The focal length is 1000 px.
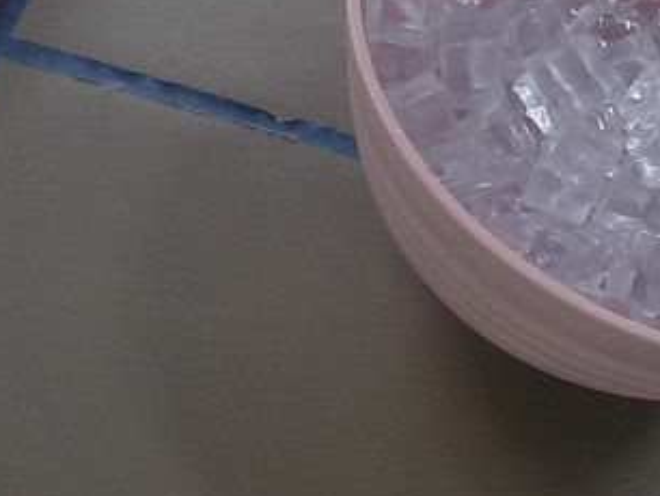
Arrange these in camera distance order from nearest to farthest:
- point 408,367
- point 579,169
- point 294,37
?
point 579,169, point 408,367, point 294,37

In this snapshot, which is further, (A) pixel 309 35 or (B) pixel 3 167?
(A) pixel 309 35

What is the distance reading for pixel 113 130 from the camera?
0.35 meters

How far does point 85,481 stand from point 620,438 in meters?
0.17

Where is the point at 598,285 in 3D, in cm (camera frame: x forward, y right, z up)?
(28.0, 7.6, -1.1)

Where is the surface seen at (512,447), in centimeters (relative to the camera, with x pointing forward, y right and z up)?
(31.1, 5.7, -6.2)

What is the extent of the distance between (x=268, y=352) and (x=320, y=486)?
0.04 meters

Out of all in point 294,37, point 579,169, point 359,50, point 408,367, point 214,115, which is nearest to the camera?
point 359,50

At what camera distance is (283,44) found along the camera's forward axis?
14.89 inches

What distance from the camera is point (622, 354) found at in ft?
0.79

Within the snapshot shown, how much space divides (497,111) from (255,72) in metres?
0.11

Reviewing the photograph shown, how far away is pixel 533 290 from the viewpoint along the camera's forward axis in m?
0.24

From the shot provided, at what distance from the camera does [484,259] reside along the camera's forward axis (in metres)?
0.24

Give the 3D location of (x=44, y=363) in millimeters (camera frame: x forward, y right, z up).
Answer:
(300, -84, -34)

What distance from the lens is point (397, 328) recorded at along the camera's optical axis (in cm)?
32.5

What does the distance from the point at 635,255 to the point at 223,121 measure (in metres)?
0.15

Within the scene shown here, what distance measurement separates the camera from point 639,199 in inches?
11.60

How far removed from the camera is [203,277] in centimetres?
32.4

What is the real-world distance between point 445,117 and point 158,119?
11.1cm

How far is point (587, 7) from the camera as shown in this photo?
33.6 centimetres

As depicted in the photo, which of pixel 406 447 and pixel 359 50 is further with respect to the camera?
pixel 406 447

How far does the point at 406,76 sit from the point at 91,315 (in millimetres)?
120

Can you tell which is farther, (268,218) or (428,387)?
(268,218)
